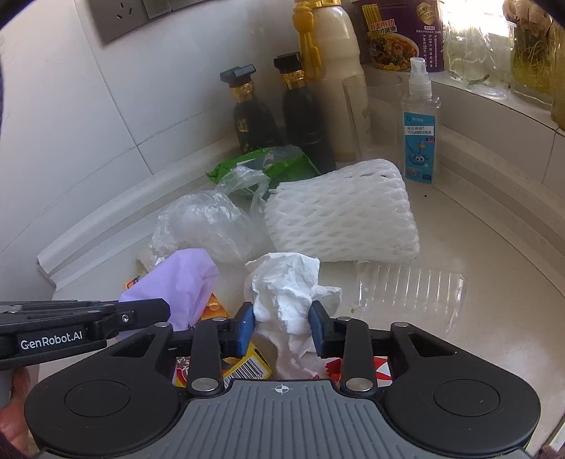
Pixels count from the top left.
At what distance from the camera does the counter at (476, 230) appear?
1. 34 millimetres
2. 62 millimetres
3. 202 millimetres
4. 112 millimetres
3. 202 millimetres
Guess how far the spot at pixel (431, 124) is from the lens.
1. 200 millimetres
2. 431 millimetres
1. 200 millimetres
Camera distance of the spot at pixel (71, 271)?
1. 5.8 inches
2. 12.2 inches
2. 12.2 inches
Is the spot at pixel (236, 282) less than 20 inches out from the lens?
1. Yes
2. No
1. Yes
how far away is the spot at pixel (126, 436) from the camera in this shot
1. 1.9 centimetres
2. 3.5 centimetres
2. 3.5 centimetres
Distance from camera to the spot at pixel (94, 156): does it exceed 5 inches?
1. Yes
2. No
1. Yes
